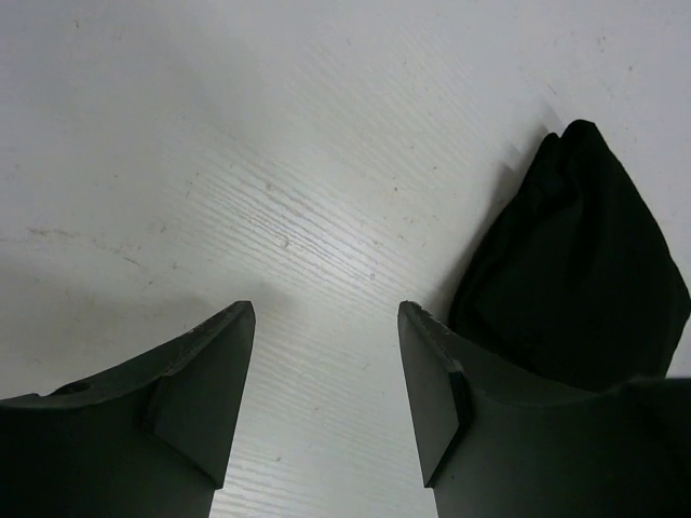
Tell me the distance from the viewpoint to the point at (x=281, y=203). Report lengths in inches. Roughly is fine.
7 inches or so.

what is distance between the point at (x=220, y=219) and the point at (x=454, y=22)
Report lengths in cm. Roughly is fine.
It comes to 17 centimetres.

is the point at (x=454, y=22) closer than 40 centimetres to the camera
yes

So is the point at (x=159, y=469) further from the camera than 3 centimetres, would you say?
yes

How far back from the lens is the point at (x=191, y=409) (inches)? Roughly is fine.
Roughly 4 inches from the viewpoint.

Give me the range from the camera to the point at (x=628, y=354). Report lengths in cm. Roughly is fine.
30 centimetres from the camera.

